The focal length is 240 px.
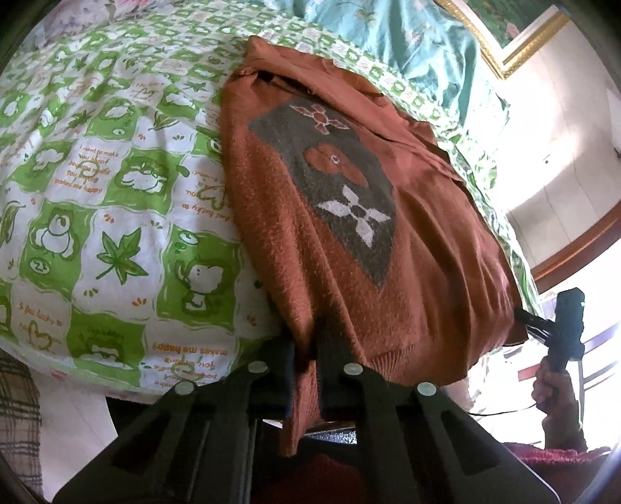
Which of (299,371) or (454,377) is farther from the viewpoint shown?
(454,377)

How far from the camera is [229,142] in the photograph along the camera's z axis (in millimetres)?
131

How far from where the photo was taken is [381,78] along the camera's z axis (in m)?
0.474

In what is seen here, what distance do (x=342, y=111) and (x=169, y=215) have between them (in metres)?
0.242

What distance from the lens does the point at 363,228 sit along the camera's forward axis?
0.165 meters

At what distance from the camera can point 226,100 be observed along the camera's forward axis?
16.3 centimetres

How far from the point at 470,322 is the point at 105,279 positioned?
0.903 ft

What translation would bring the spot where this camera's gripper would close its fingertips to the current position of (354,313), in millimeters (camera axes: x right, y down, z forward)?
(28, -4, 3)

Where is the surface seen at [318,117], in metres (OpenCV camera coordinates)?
(0.013, -0.152, 0.220)

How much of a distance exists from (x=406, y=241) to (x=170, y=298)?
0.569 ft

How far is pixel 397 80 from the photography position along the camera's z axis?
0.481 m

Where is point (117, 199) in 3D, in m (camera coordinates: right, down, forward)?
(-0.090, -0.029, 0.086)

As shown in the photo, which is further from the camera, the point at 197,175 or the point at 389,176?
the point at 389,176

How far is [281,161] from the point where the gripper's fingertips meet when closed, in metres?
0.101

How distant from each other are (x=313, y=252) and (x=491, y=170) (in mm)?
991

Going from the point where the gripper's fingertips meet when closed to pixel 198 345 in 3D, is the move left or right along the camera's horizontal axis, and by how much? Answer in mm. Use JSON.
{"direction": "left", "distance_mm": 46}

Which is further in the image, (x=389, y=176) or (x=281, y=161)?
(x=389, y=176)

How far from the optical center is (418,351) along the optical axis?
15.9 centimetres

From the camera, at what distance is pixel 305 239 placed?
0.123m

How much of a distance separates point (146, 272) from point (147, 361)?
0.124 ft

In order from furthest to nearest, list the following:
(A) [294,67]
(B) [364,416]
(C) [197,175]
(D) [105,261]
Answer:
(A) [294,67], (C) [197,175], (D) [105,261], (B) [364,416]

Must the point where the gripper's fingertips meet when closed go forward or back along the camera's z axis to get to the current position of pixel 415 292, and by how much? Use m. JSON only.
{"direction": "forward", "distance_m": 0.040}

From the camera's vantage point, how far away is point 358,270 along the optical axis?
5.82 inches

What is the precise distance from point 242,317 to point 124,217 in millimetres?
74

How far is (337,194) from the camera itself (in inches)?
6.69

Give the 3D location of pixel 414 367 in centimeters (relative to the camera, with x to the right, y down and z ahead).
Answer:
(8.3, 8.2, 15.8)

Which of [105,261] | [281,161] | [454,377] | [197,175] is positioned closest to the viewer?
[105,261]
